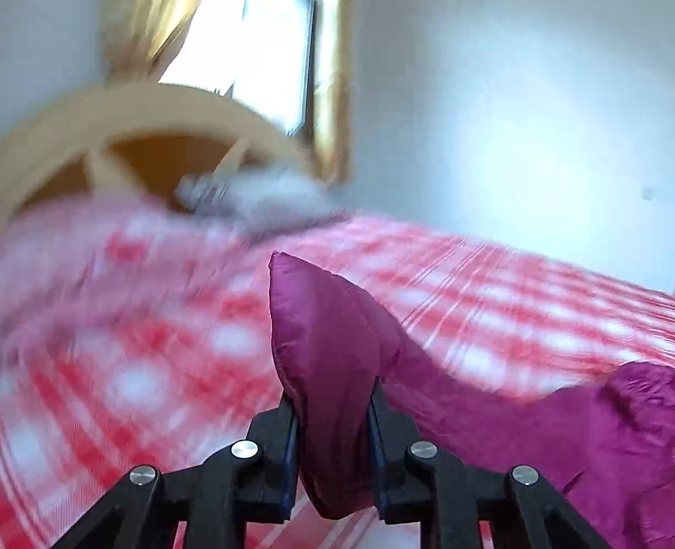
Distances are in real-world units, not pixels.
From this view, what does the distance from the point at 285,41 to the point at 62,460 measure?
193.1 cm

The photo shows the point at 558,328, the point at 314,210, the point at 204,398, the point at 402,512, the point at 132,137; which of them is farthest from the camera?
the point at 314,210

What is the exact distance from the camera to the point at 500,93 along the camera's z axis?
5.908 ft

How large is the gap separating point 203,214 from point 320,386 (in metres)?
1.06

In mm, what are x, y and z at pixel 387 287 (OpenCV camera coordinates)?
(111, 28, 746)

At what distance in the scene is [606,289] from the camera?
95.0 cm

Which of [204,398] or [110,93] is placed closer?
[204,398]

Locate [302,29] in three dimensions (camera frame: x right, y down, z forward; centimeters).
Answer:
(-18.8, -139.5, 154.7)

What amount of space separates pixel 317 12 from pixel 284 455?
83.75 inches

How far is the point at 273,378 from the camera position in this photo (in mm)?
413

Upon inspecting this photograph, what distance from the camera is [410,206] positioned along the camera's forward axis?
2.32 m

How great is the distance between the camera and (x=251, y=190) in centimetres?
109.1

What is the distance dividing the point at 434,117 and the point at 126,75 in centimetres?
188.7

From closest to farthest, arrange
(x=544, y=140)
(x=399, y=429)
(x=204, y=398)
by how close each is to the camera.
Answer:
(x=399, y=429) < (x=204, y=398) < (x=544, y=140)

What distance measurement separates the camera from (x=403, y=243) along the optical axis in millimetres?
1176

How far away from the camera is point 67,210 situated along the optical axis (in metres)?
0.64

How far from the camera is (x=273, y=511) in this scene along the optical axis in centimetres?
6.1

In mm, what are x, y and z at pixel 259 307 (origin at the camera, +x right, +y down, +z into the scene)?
(-142, 60, 607)

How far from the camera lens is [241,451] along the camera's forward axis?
0.07 m

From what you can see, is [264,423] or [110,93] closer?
[264,423]

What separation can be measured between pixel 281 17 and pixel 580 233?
219.4 cm

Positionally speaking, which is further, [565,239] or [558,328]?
[565,239]

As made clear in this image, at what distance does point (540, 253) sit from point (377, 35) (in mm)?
1904
